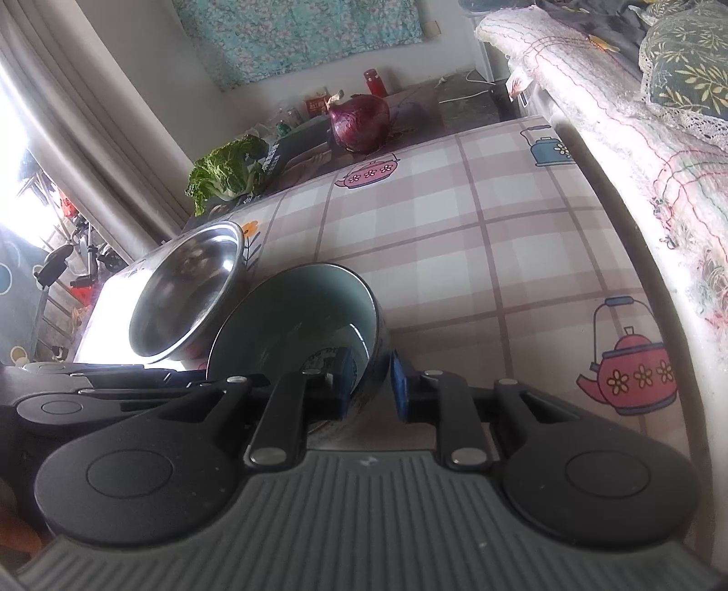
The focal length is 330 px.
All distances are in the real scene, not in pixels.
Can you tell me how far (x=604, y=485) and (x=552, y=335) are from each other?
150 mm

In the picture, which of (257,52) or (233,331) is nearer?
(233,331)

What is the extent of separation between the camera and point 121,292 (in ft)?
1.576

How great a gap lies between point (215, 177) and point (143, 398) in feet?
1.774

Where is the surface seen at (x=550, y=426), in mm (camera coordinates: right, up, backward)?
(39, -33, -60)

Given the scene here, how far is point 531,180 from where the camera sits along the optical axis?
258mm

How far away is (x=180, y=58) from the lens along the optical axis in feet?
4.661

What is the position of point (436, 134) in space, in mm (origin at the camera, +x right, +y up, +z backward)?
(99, 202, -455)

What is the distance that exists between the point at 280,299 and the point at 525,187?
0.687 ft

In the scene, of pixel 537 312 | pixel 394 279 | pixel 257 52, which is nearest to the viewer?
pixel 537 312

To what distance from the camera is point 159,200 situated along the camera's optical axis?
4.937ft

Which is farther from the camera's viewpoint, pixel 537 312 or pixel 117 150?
pixel 117 150

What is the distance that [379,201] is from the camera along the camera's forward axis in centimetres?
31.9

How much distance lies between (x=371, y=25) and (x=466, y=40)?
0.511 metres

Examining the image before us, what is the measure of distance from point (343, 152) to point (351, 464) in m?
0.538

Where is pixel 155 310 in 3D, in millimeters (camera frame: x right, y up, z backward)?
(-234, -39, -323)

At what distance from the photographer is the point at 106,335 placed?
412 mm

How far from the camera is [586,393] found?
0.146 meters

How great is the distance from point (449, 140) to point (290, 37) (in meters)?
1.684

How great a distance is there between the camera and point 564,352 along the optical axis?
6.49 inches

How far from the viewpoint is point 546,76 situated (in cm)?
27.3

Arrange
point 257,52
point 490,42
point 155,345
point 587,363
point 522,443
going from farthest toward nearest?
point 257,52, point 490,42, point 155,345, point 587,363, point 522,443

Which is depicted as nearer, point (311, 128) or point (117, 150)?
point (311, 128)
